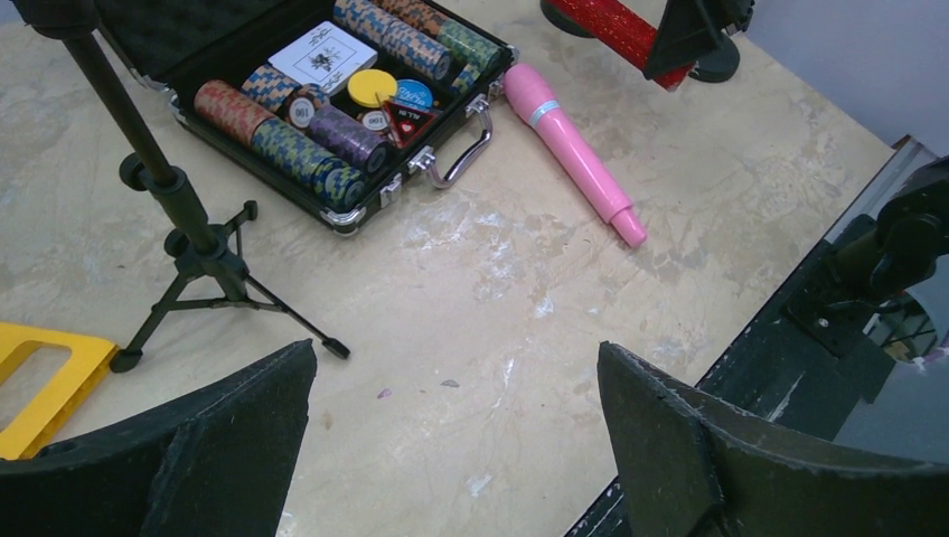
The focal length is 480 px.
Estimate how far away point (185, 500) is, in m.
0.081
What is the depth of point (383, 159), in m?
0.455
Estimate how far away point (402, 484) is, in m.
0.351
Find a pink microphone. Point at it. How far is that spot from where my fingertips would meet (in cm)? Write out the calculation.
Where the fingertips would meet: pixel (455, 351), depth ≈ 14.8 cm
Pink microphone: pixel (532, 97), depth ≈ 50.7 cm
Forward = object depth - fingertip depth = 50.7 - 14.8 = 35.9 cm
Right of the fingertips ≈ 6.1 cm
Down from the fingertips ≈ -20.9 cm
Total distance = √(forward² + right² + down²) = √(35.9² + 6.1² + (-20.9)²) = 42.0 cm
